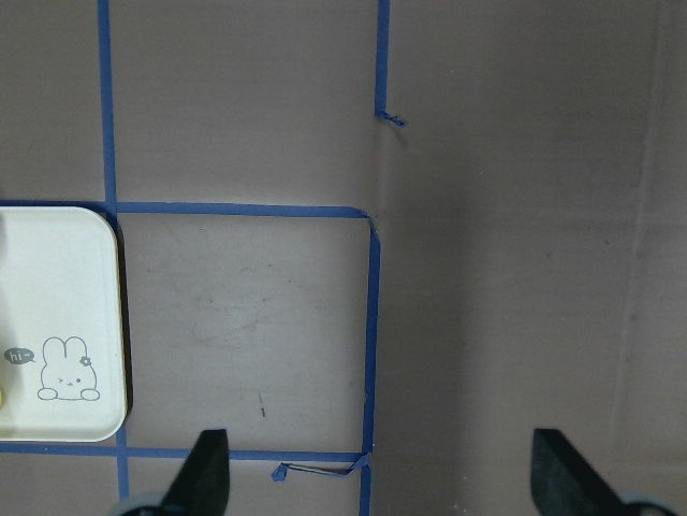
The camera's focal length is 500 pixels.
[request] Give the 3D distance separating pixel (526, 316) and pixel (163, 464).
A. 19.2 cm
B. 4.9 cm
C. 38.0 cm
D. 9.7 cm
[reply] C
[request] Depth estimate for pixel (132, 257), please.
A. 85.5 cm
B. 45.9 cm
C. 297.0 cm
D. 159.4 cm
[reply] B
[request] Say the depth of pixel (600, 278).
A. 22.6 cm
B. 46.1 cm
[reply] B
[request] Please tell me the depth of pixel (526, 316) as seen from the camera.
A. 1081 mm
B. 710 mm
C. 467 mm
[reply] C
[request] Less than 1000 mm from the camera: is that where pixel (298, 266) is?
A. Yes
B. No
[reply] A
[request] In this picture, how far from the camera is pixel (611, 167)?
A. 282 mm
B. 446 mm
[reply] B
